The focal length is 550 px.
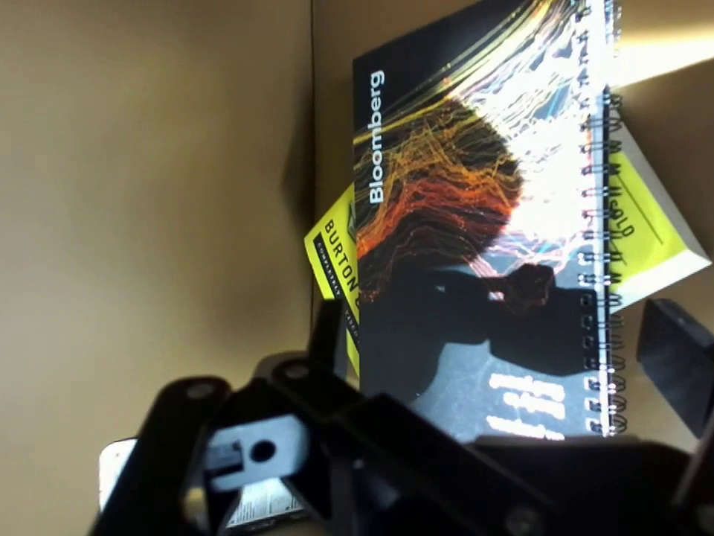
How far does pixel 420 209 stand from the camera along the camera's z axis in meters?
0.288

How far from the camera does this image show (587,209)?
8.69 inches

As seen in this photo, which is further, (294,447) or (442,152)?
(442,152)

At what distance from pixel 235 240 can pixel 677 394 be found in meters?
0.361

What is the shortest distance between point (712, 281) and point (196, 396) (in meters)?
0.223

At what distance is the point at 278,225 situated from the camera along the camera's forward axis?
46.9cm

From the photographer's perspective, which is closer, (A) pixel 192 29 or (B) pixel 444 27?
(B) pixel 444 27

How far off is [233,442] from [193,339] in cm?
33.3

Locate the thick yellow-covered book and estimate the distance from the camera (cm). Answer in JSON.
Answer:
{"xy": [644, 238], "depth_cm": 20.6}

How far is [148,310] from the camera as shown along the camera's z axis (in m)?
0.403

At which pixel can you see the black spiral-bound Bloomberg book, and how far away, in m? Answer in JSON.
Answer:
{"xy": [481, 223], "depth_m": 0.260}

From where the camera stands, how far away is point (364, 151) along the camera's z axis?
12.61 inches

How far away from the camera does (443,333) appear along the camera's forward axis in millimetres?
281

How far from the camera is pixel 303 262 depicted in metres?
0.488

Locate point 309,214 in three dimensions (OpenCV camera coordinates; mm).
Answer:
(-41, -48, 488)

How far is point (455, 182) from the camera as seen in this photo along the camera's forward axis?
0.883 feet

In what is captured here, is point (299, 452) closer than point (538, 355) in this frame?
Yes

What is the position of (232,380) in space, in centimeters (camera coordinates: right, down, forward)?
(-10.0, 9.1, 45.1)

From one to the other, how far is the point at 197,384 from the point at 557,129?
0.186 metres
